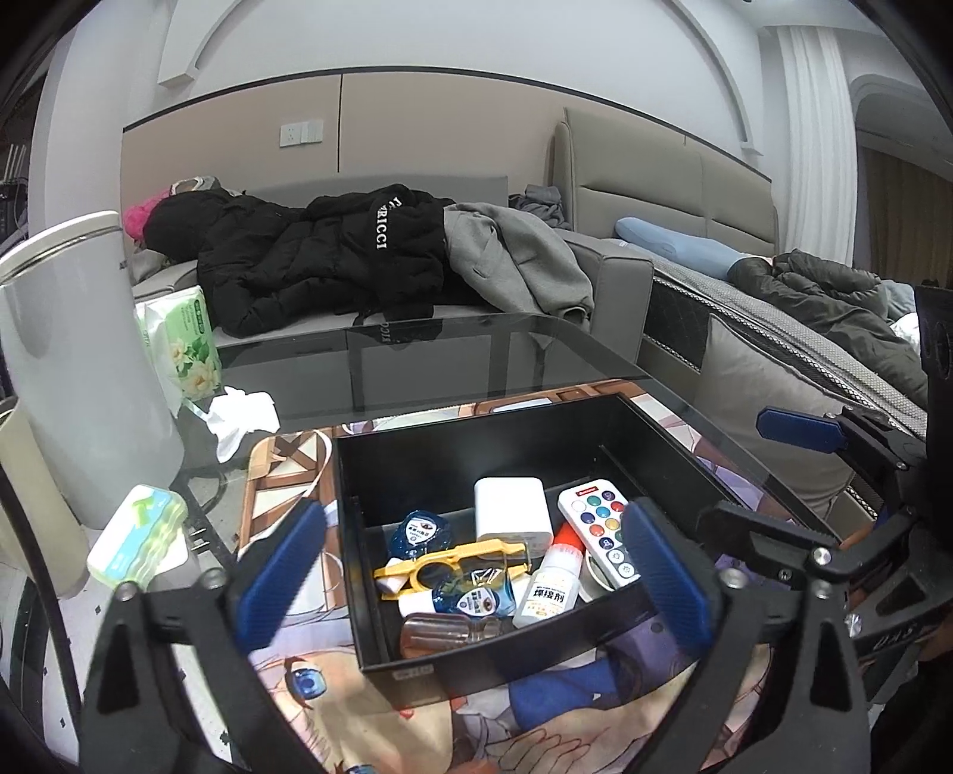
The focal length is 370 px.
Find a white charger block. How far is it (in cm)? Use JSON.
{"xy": [511, 506], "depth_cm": 19.9}
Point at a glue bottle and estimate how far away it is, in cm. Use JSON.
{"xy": [554, 589], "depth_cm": 15.5}
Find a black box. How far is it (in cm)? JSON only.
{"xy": [388, 474], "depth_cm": 19.4}
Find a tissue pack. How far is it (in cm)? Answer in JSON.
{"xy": [173, 323], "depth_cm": 27.1}
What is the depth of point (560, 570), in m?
0.165
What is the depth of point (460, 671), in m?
0.099
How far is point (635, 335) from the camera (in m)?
0.955
